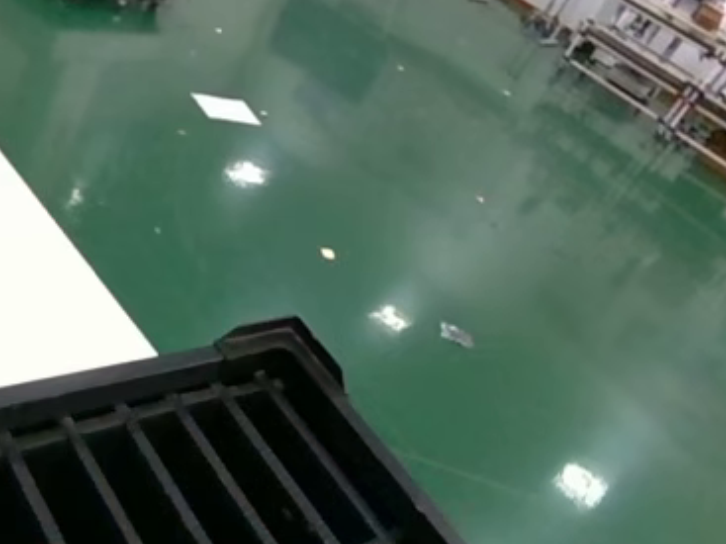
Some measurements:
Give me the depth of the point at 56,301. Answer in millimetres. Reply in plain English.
The depth of the point at 56,301 is 714mm.

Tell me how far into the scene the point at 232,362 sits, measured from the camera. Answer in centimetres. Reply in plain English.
The point at 232,362 lies at roughly 54.3cm from the camera.

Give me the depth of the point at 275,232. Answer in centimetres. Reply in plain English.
From where the picture was taken, the point at 275,232 is about 244.2cm away.

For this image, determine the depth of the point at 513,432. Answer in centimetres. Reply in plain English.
The camera sees the point at 513,432 at a depth of 220.9cm.

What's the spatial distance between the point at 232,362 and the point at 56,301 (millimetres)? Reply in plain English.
Going straight from the point at 232,362 to the point at 56,301 covers 264mm.

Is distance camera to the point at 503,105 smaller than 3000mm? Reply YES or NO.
NO.

